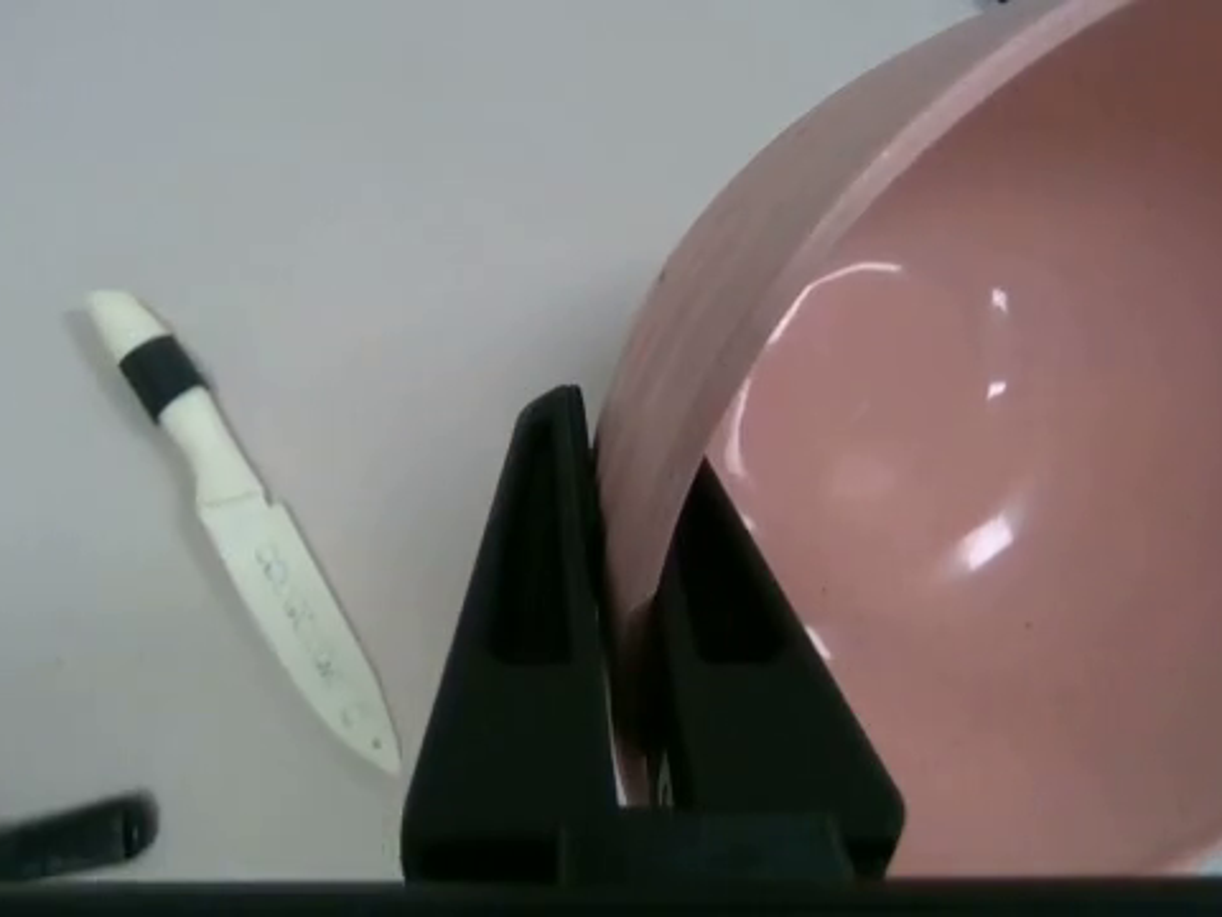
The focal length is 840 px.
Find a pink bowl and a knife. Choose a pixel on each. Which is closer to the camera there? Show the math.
Pink bowl: at (994, 342), depth ≈ 14.5 cm
Knife: at (276, 574), depth ≈ 28.9 cm
Compare the depths: 14.5 < 28.9
Closer: pink bowl
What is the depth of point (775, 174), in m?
0.09
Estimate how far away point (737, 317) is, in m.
0.08
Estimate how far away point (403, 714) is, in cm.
28.9
